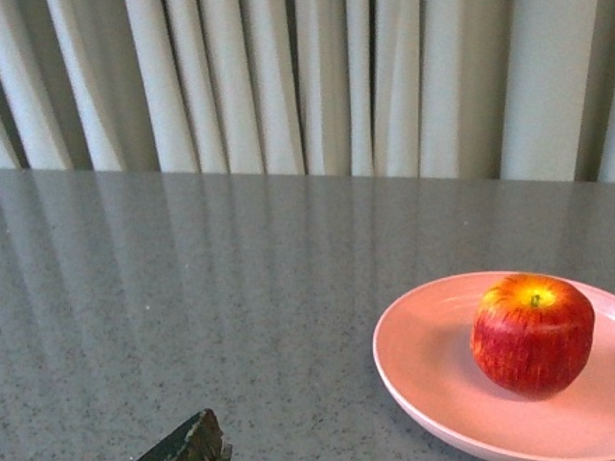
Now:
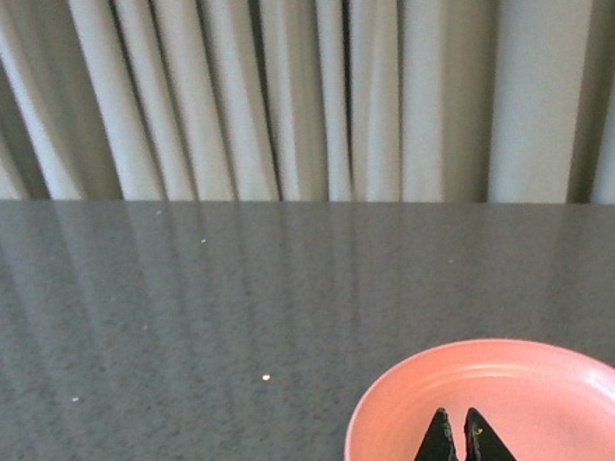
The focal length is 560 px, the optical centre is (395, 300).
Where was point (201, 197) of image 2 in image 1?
[233, 170]
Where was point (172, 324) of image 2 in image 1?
[211, 264]
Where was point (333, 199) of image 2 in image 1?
[355, 173]
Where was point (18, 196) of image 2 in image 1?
[64, 166]
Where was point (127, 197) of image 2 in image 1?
[165, 169]
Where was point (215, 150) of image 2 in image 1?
[248, 123]
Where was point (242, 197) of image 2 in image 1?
[271, 171]
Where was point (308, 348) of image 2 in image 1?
[335, 283]
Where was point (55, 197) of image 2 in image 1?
[98, 168]
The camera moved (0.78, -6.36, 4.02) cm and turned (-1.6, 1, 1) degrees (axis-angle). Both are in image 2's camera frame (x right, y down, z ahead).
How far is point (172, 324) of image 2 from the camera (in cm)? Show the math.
Same point in image 1: (211, 264)
Lens distortion: small
With the camera's turn undone = (211, 264) rotated by (1.6, -1, -1) degrees = (199, 251)
Disparity in y = 251 - 324 = -73 px
Pixels from centre = 251 - 300 = -49 px
Depth = (focal length * move down - pixels from centre * move ahead) / disparity = (560 * (-6.36) - (-49) * 4.02) / (-73) = (-3561.6 - (-196.98)) / (-73) = -3364.62 / (-73) = 46.1 cm
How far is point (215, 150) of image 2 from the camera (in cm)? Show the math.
Same point in image 1: (248, 123)
Lens distortion: small
With the camera's turn undone = (248, 123) rotated by (1.6, -1, -1) degrees = (233, 107)
Disparity in y = 107 - 150 = -43 px
Pixels from centre = 107 - 300 = -193 px
Depth = (focal length * move down - pixels from centre * move ahead) / disparity = (560 * (-6.36) - (-193) * 4.02) / (-43) = (-3561.6 - (-775.86)) / (-43) = -2785.74 / (-43) = 64.8 cm
